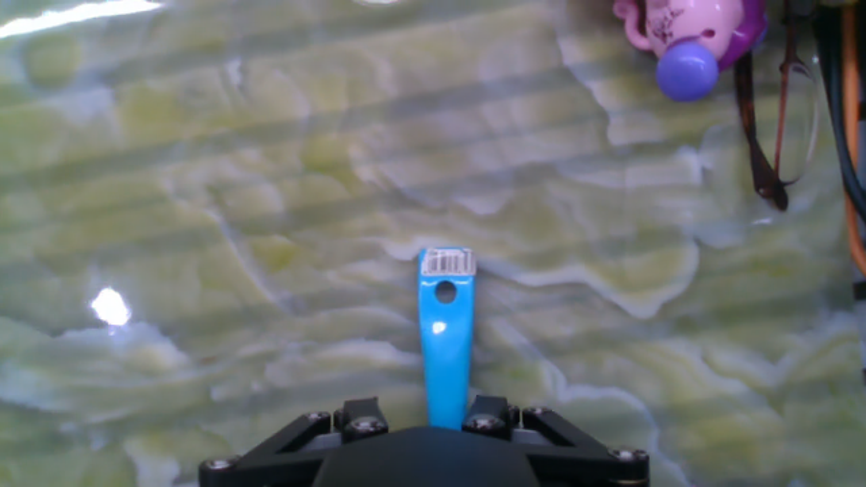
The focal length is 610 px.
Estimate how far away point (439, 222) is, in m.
0.278
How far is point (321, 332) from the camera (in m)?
0.281
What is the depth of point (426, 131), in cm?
27.6
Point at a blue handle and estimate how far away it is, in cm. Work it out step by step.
Pixel: (447, 264)
Edge pixels: (421, 338), (471, 338)
Size in pixels = 471 - 421 = 50 px
True size ≈ 2.2 cm
Distance = focal length · true size / size in pixels = 610 · 2.2 / 50 = 26.8 cm
